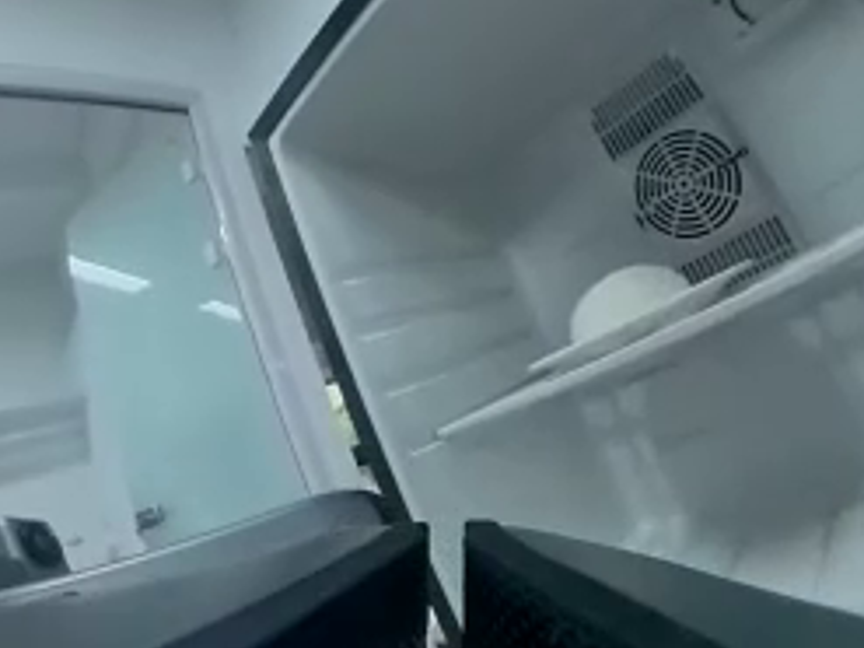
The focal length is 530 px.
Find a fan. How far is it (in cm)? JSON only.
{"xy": [694, 173], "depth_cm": 36.2}
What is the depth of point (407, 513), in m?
0.306
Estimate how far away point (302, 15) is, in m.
1.686
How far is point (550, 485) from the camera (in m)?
0.383
